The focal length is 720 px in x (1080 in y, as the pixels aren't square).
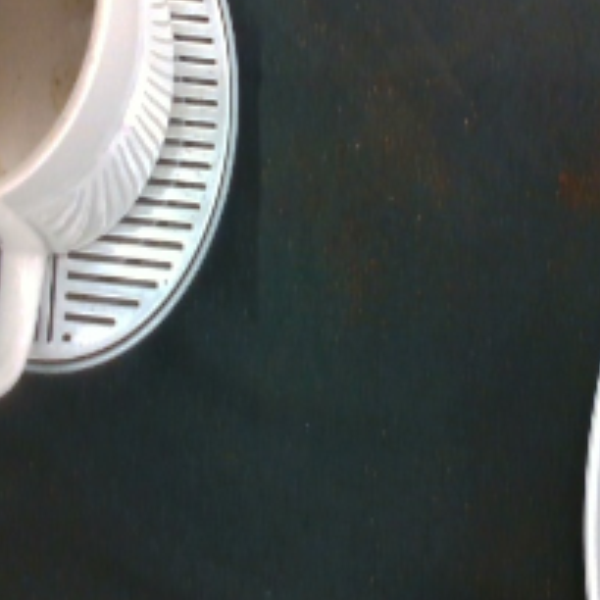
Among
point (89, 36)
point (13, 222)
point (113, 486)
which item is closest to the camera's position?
point (13, 222)

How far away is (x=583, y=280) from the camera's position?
323 mm

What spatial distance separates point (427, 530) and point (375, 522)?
0.024m

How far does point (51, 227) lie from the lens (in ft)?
0.848

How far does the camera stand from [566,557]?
1.047 feet

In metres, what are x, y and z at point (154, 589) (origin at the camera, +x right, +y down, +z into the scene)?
(-0.064, 0.085, 0.317)

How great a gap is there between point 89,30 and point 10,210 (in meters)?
0.089

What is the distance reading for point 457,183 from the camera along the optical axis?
0.325 metres

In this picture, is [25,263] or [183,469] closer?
[25,263]

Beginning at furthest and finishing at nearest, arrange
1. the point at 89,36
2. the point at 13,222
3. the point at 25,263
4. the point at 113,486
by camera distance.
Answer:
the point at 113,486 → the point at 89,36 → the point at 25,263 → the point at 13,222

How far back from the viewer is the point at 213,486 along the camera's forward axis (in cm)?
31.9

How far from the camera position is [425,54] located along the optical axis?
327mm

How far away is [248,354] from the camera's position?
0.322 meters

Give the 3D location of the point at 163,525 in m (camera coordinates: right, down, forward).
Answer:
(-0.060, 0.066, 0.318)

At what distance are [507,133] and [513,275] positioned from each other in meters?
0.042

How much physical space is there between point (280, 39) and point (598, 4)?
143 millimetres

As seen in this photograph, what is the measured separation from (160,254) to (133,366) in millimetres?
42

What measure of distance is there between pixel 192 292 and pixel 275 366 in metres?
0.043

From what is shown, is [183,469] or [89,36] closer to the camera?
[89,36]

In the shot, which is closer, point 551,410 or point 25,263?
point 25,263

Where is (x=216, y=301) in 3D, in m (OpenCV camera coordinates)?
(-0.037, 0.000, 0.322)

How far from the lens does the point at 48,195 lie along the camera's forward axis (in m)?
0.231

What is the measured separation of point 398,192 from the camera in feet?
1.065
